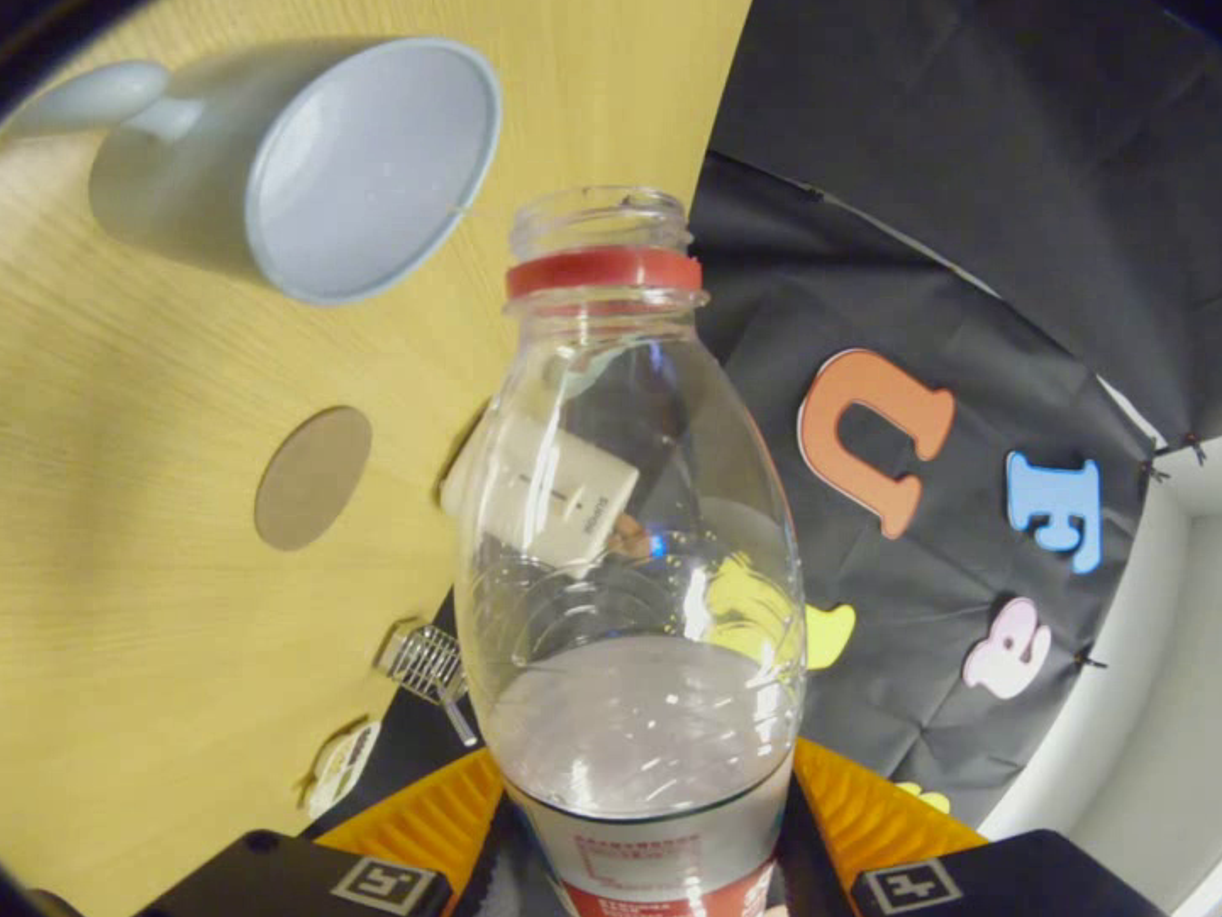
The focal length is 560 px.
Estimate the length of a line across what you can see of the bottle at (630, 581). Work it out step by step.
Physical span ≈ 6.0 cm
Opposite edges: (457, 598), (798, 565)
Span in the image = √((798 − 457)² + (598 − 565)²) = 343 px
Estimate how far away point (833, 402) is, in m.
0.92
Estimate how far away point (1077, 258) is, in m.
0.73
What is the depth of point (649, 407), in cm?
8.4
